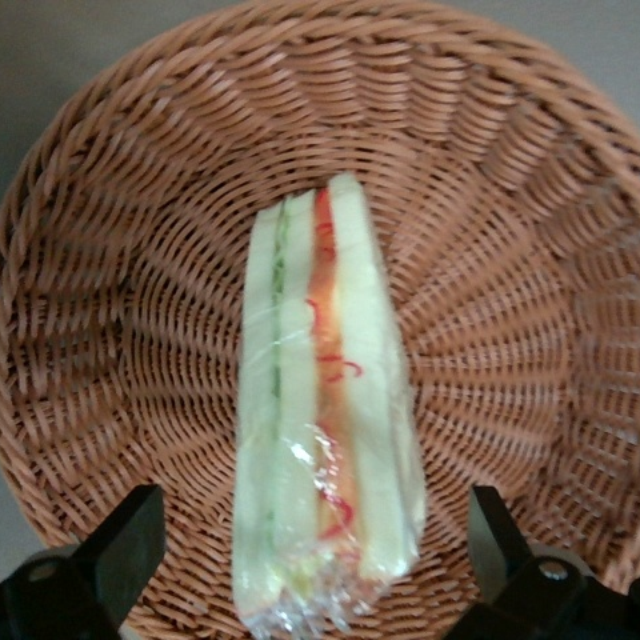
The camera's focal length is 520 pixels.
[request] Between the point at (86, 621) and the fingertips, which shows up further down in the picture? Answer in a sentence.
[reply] In the picture, the point at (86, 621) appears further down.
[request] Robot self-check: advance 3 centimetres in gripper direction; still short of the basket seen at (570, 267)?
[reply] yes
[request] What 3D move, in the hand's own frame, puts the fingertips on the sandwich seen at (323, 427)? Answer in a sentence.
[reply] The arm brings its fingertips to the sandwich seen at (323, 427) by translating the gripper 0.1 centimetres right, 2.5 centimetres up and 0.8 centimetres back.
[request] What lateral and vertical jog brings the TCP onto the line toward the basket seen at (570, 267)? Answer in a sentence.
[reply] You point straight at the basket seen at (570, 267) after moving 10.3 centimetres right and 6.7 centimetres up.
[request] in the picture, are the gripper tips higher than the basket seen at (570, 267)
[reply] No.
